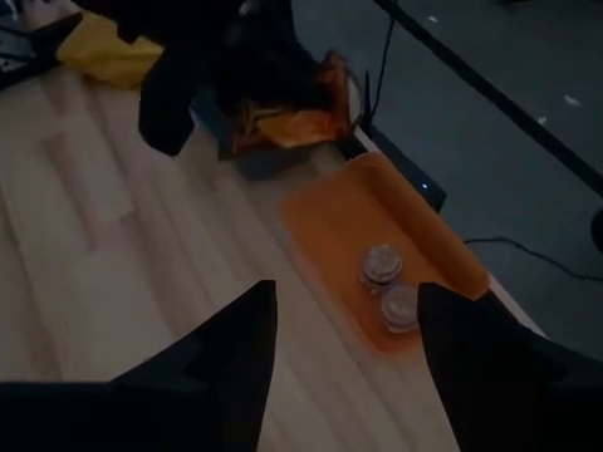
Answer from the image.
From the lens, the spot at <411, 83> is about 183.2 cm away.
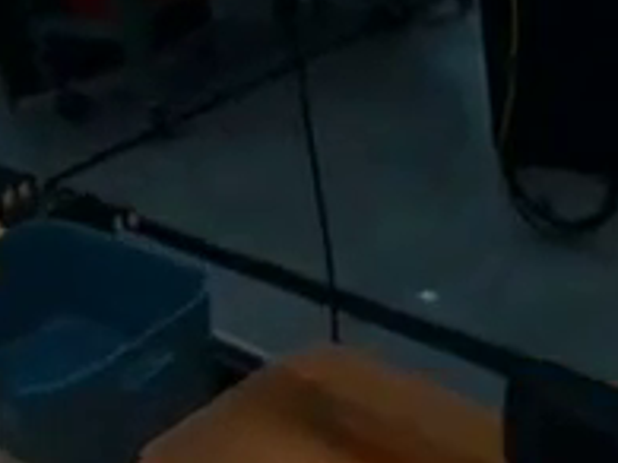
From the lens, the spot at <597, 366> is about 215.7 cm away.
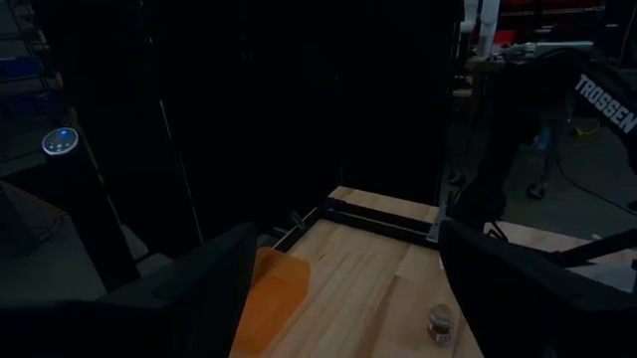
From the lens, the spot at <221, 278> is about 7.6 cm away.
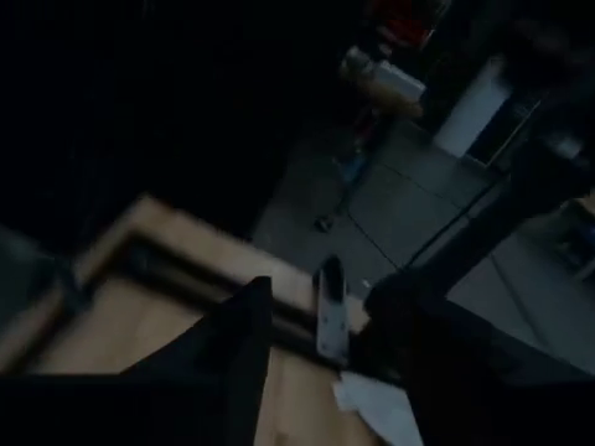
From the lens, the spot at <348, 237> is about 256.7 cm away.
